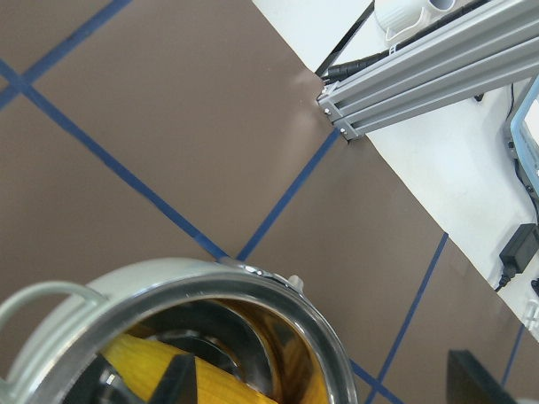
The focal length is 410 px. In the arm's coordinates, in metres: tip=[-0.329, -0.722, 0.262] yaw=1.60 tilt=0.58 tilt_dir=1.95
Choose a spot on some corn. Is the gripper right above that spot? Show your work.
Corn: pixel (227, 402)
Going straight down, the gripper lands at: (155, 297)
Offset right in the picture ≈ 0.032 m
Offset up in the picture ≈ -0.072 m
Picture right, in the arm's axes = (cos(yaw), sin(yaw)) = (cos(1.60), sin(1.60)) = (-0.029, 1.000)
Picture up, in the arm's axes = (-sin(yaw), cos(yaw)) = (-1.000, -0.029)
Move = offset right × picture right + offset up × picture up = 0.032 × (-0.029, 1.000) + (-0.072) × (-1.000, -0.029) = (0.071, 0.034) m
New position = tip + move = (-0.329, -0.722) + (0.071, 0.034) = (-0.258, -0.688) m
Distance to move = √(0.071² + 0.034²) = 0.079 m
Lined up (within 0.02 m)? 0.079 ≥ 0.02, so no
